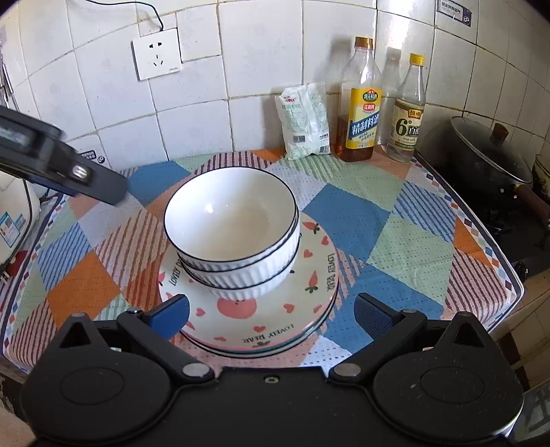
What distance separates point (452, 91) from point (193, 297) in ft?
2.387

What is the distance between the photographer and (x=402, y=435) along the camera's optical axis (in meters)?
0.034

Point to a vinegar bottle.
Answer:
[407, 109]

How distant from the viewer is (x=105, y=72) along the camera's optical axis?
34.9 cm

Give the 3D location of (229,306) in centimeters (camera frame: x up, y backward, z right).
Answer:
(-7.5, -26.8, -4.7)

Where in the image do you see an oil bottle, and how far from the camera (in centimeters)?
(359, 102), 41.3 centimeters

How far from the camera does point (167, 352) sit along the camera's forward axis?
63 mm

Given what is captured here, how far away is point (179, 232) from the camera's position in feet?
0.704

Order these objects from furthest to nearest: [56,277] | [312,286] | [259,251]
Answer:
1. [56,277]
2. [312,286]
3. [259,251]

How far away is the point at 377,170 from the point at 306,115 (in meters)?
0.183

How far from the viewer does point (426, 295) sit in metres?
0.290

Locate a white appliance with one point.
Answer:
(14, 219)

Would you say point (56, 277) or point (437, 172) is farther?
point (437, 172)

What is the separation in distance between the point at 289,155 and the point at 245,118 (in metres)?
0.121

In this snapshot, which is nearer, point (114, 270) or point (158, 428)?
point (158, 428)

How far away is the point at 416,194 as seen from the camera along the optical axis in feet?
1.428

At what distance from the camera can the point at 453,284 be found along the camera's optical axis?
0.980 ft

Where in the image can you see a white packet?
[304, 120]

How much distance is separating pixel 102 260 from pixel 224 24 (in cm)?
46.1

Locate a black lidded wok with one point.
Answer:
[492,154]

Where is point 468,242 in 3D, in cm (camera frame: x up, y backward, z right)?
(-0.9, -35.0, 34.0)

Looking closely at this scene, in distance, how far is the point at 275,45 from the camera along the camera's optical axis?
38.3cm
